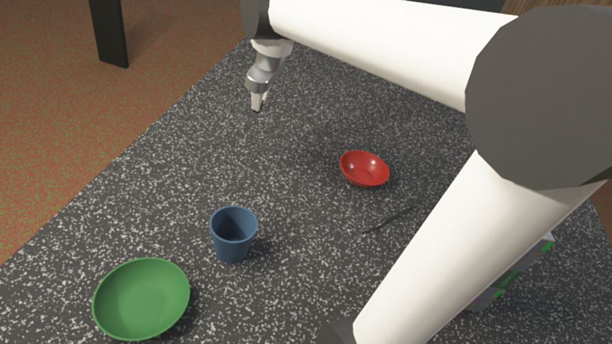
Operator: Compute the depth of the point at [160, 281] in camera coordinates. Round it.
Robot: Roughly 63 centimeters.
Operator: Of the cup seen at [232, 230] and the bowl seen at [364, 168], is the latter farther from the camera? Answer yes or no.
Robot: Yes.
Operator: Work out how far the point at [503, 197] is from the camera's viewpoint. Round it.
Robot: I'd say 26 centimeters.
Operator: distance from camera to the point at [168, 261]? Round it.
Robot: It's 63 centimeters away.
Operator: Give me the range from the camera to the point at [452, 163]. Round it.
Robot: The camera is 105 centimeters from the point at [452, 163].
Operator: how far away is the point at [327, 221] from the camera in this shot
Round it.
Robot: 80 centimeters from the camera.
